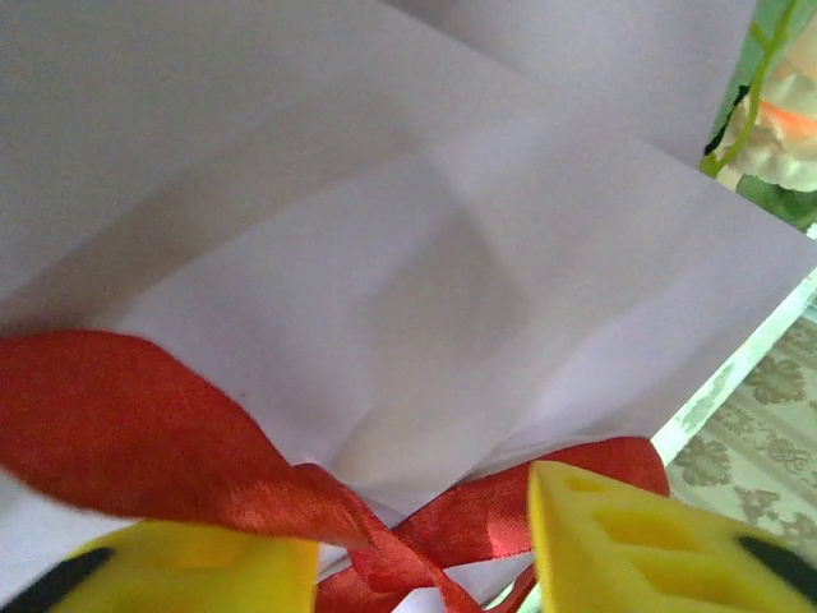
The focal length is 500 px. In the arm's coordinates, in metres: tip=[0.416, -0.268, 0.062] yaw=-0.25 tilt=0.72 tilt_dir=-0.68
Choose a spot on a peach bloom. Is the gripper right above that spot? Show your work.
Peach bloom: at (789, 113)
Spot straight below the gripper: (382, 444)
Offset right in the image ≈ 0.120 m
Offset up in the image ≈ 0.041 m
Image right, in the arm's axes = (cos(yaw), sin(yaw)) = (cos(-0.25), sin(-0.25)) = (0.969, -0.247)
Image up, in the arm's axes = (-sin(yaw), cos(yaw)) = (0.247, 0.969)
Move = offset right * image right + offset up * image up = 0.120 * (0.969, -0.247) + 0.041 * (0.247, 0.969) = (0.126, 0.010) m
New position = tip + move = (0.416, -0.268) + (0.126, 0.010) = (0.542, -0.258) m
Length of the move = sqrt(0.126^2 + 0.010^2) = 0.126 m
Lined up (within 0.02 m)? 0.126 >= 0.02, so no
